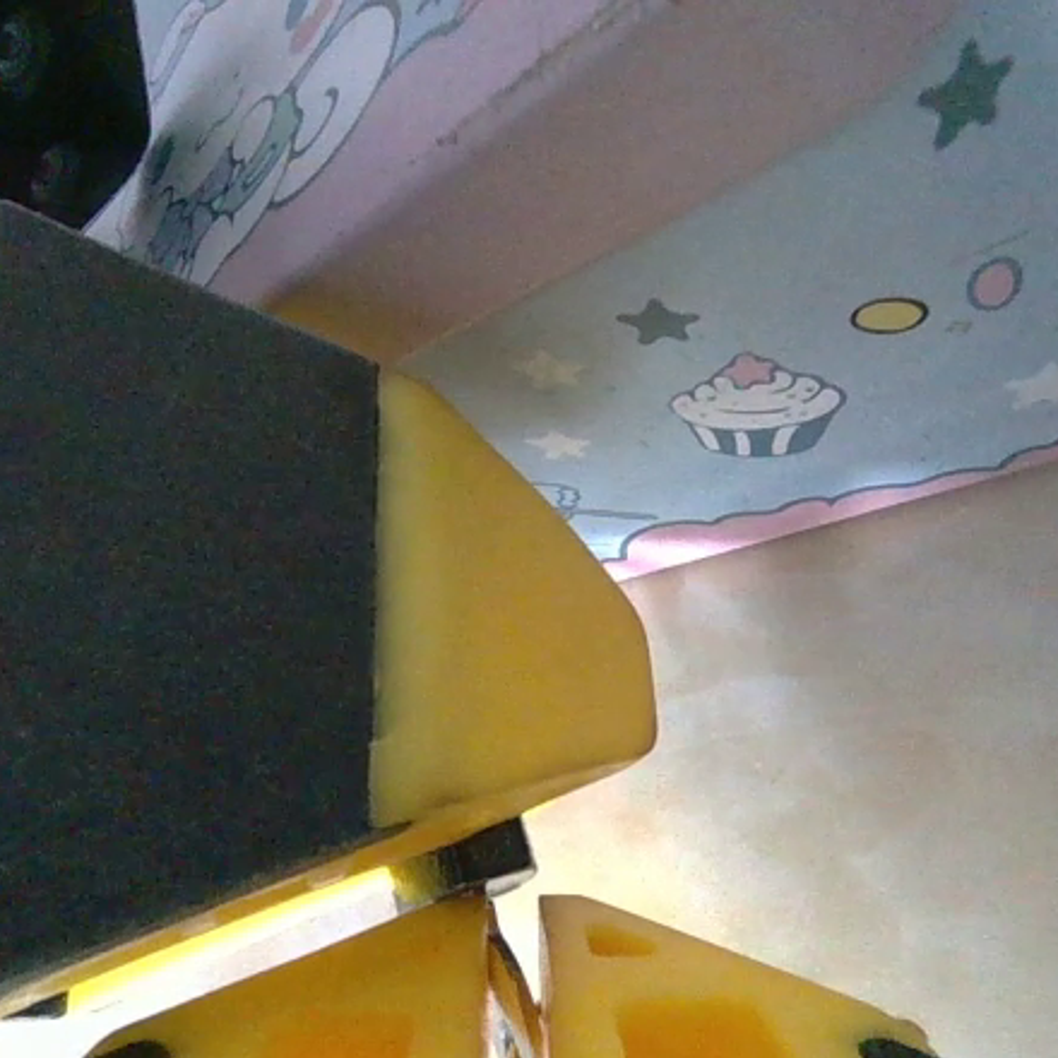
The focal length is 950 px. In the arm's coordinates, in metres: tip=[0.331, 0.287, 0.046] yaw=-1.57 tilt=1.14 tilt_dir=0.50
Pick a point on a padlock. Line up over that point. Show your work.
Padlock: pixel (465, 859)
Going straight down, the gripper lands at: (518, 944)
Offset right in the picture: about 0.003 m
Offset up in the picture: about 0.007 m
Picture right, in the arm's axes = (cos(yaw), sin(yaw)) = (cos(-1.57), sin(-1.57)) = (0.001, -1.000)
Picture up, in the arm's axes = (-sin(yaw), cos(yaw)) = (1.000, 0.001)
Move = offset right * picture right + offset up * picture up = 0.003 * (0.001, -1.000) + 0.007 * (1.000, 0.001) = (0.007, -0.003) m
Target = tip + move = (0.331, 0.287) + (0.007, -0.003) = (0.338, 0.284) m
Length of the move = sqrt(0.007^2 + (-0.003)^2) = 0.008 m
Already lined up (within 0.02 m)? 0.008 < 0.02, so yes
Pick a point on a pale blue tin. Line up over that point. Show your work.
Pale blue tin: pixel (874, 313)
Going straight down, the gripper lands at: (518, 944)
Offset right in the picture: about 0.048 m
Offset up in the picture: about 0.047 m
Picture right, in the arm's axes = (cos(yaw), sin(yaw)) = (cos(-1.57), sin(-1.57)) = (0.001, -1.000)
Picture up, in the arm's axes = (-sin(yaw), cos(yaw)) = (1.000, 0.001)
Move = offset right * picture right + offset up * picture up = 0.048 * (0.001, -1.000) + 0.047 * (1.000, 0.001) = (0.047, -0.048) m
Target = tip + move = (0.331, 0.287) + (0.047, -0.048) = (0.378, 0.239) m
Length of the move = sqrt(0.047^2 + (-0.048)^2) = 0.067 m
Already lined up (within 0.02 m)? 0.067 >= 0.02, so no
